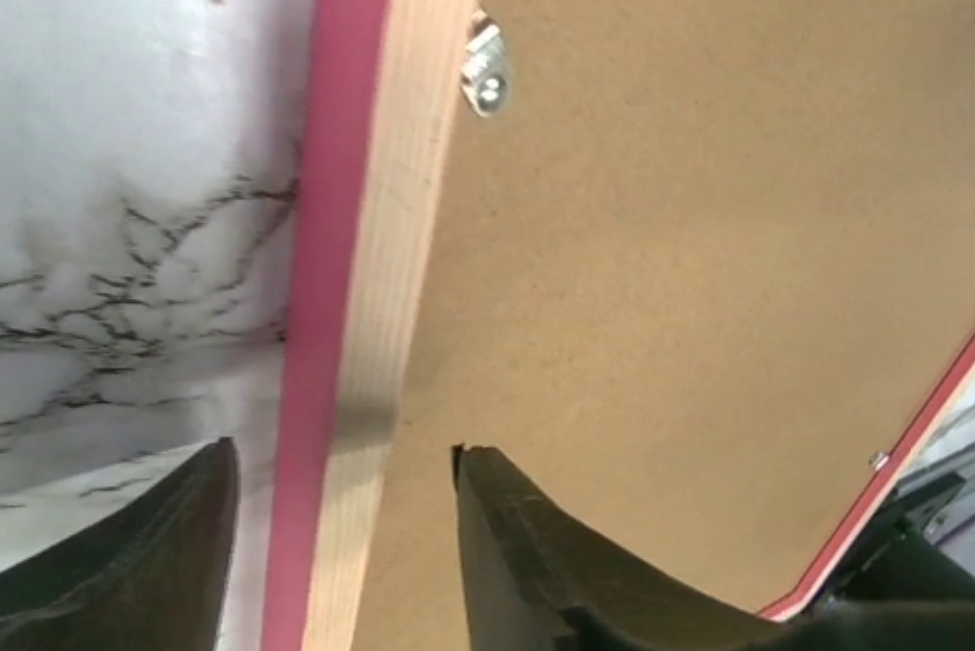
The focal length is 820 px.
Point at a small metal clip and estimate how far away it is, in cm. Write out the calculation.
Location: (487, 73)
Opposite edges: (485, 13), (485, 117)
Apparent size = 117 - 13 = 104 px
Actual size ≈ 1.7 cm
Distance = focal length × actual size / apparent size = 820 × 1.7 / 104 = 13.4 cm
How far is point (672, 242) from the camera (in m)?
0.19
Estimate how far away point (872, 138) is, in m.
0.21
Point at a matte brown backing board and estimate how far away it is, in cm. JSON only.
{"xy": [753, 192], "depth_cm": 19.8}
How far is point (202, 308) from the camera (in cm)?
13.9
